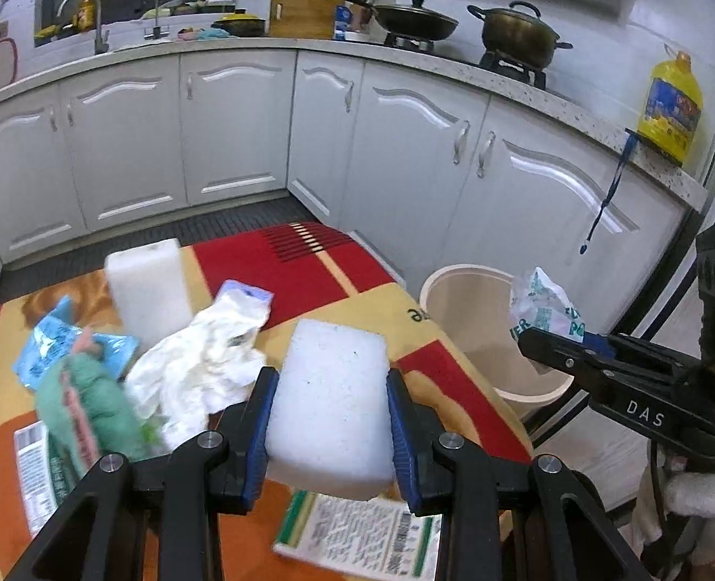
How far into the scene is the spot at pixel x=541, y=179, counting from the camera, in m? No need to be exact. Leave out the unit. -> 0.55
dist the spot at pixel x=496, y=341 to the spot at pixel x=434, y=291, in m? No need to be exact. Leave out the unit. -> 0.20
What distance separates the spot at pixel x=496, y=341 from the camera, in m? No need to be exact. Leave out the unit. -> 0.60
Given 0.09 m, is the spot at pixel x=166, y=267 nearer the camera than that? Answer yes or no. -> No.
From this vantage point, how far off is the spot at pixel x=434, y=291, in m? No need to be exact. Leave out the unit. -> 0.51
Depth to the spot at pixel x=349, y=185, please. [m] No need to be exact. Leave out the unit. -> 1.08
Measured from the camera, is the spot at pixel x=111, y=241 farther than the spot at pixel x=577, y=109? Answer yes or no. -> Yes.
